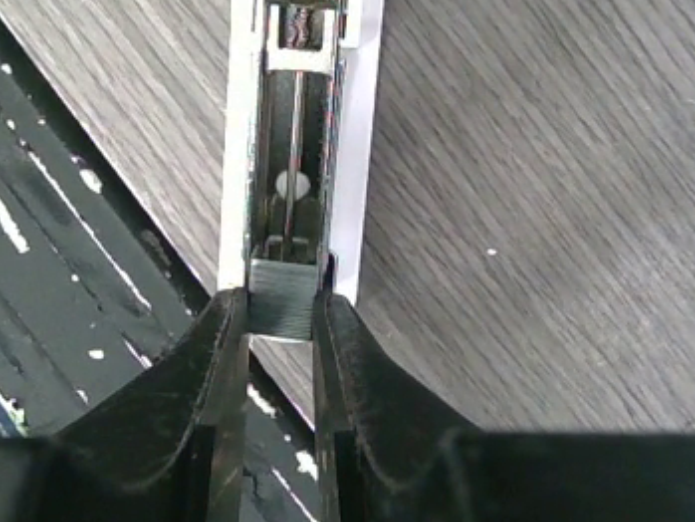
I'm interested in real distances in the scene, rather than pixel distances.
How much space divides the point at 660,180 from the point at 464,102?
1.63 inches

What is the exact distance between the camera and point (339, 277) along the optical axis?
16.4 centimetres

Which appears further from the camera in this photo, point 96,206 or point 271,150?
point 96,206

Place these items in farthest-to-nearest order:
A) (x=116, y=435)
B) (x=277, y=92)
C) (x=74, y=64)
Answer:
(x=74, y=64)
(x=277, y=92)
(x=116, y=435)

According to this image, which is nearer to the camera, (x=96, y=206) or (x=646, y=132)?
(x=646, y=132)

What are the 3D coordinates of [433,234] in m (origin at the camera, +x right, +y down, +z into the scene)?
(0.018, -0.006, 0.168)

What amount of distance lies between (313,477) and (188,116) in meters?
0.089

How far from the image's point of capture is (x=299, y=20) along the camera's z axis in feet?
0.445

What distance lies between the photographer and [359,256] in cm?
16.5

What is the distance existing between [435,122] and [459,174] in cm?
1.2

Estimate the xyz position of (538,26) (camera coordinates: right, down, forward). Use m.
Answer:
(0.038, -0.046, 0.155)

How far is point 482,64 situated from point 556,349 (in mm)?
62

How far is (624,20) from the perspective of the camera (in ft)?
0.500

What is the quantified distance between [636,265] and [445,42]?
0.060m

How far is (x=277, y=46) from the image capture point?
137 mm

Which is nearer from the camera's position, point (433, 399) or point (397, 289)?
point (433, 399)

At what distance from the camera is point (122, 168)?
174 millimetres

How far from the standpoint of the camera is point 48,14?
168 millimetres

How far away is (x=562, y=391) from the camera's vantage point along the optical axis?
0.569 ft

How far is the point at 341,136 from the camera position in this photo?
0.153 m

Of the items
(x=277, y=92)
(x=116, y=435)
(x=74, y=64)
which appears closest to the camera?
(x=116, y=435)

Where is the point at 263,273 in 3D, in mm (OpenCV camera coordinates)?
(-15, 2, 140)

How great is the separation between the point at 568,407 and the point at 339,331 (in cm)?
7.6
